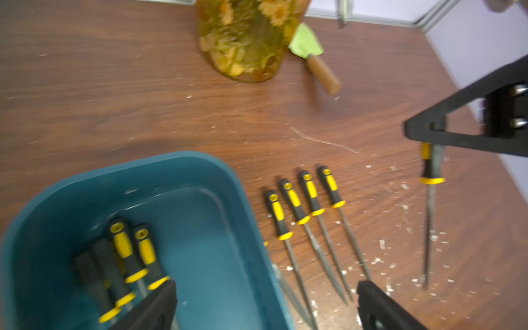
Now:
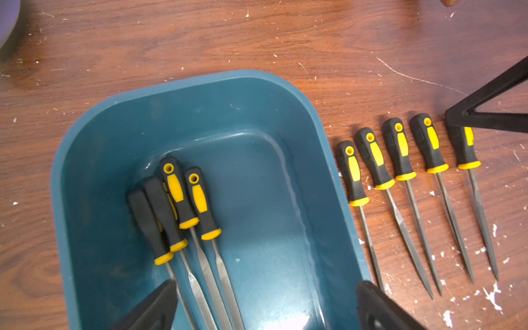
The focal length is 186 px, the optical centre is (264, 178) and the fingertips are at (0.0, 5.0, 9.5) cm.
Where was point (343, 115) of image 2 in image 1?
[268, 169]
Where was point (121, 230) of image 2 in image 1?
[65, 293]
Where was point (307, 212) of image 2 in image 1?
[244, 251]
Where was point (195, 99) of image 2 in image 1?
[141, 173]
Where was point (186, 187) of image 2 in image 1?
[133, 242]
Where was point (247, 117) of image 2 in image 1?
[188, 179]
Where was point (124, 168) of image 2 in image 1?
[71, 233]
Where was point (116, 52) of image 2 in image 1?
[65, 126]
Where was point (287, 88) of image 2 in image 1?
[217, 164]
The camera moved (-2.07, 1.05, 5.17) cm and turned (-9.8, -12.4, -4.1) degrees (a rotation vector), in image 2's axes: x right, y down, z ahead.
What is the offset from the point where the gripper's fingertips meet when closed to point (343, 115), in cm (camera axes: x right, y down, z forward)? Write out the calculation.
Same point in image 1: (268, 169)
Lens distortion: small
Corrected for the turn = (268, 169) rotated by (9.8, 12.4, 4.1) degrees = (312, 137)
Shift in x = 312 - 343 = -31 px
Pixels from centre = 312 - 264 = 48 px
Depth = (focal length * move right - pixels from centre * move ahead) / shift = (186 * (-2.07) - 48 * 5.17) / (-31) = (-385.02 - 248.16) / (-31) = -633.18 / (-31) = 20.4 cm
Right of the camera: about 8.7 cm
Down from the camera: about -6.5 cm
Offset = (right, down, depth) - fingertips = (8.7, -6.5, 20.4) - (0.0, 5.0, 9.5) = (8.7, -11.5, 10.9) cm
Between the fingers? no
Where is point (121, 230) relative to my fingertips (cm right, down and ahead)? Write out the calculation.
Same point in image 1: (65, 293)
Lens distortion: small, but non-square pixels can throw off triangulation
Estimated depth: about 15.0 cm
Right of the camera: about -11.5 cm
Down from the camera: about 3.9 cm
Offset = (right, down, depth) - fingertips = (-11.5, 3.9, 15.0) - (0.0, 5.0, 9.5) = (-11.5, -1.1, 5.5) cm
Between the fingers? no
